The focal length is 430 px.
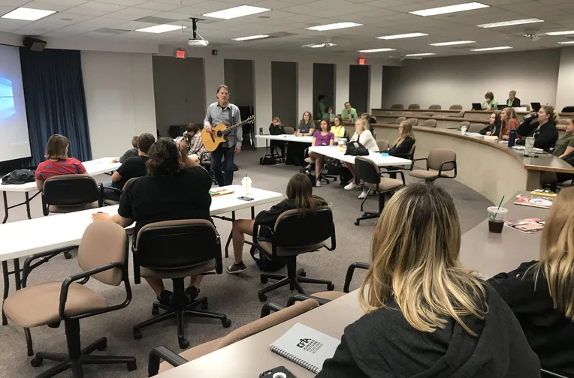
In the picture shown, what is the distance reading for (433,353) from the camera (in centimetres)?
94

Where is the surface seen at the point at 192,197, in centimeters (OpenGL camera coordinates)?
(-62, -6, -284)

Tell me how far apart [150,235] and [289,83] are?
14.1 meters

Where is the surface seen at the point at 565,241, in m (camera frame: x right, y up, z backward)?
(0.99, -0.19, -1.55)

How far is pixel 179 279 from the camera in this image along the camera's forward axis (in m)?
2.95

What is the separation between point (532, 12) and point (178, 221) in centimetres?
700

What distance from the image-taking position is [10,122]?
8.59 m

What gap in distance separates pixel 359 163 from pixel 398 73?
1414cm

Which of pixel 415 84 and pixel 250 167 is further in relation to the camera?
pixel 415 84

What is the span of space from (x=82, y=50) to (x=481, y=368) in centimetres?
1075

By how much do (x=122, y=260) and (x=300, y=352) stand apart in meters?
1.40

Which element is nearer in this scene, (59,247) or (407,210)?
(407,210)

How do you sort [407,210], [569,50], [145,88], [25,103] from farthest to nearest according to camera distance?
[569,50] > [145,88] > [25,103] > [407,210]

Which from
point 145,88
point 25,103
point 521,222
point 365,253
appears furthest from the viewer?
point 145,88

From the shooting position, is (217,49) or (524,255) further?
(217,49)

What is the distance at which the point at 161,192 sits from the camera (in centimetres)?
274

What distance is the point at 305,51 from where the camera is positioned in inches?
531

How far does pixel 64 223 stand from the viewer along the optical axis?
2.99 meters

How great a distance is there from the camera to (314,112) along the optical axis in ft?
51.9

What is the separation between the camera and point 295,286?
135 inches

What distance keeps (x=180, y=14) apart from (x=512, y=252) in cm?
616

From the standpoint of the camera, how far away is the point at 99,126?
408 inches

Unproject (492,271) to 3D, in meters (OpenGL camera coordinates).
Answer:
(0.98, -0.39, -2.07)
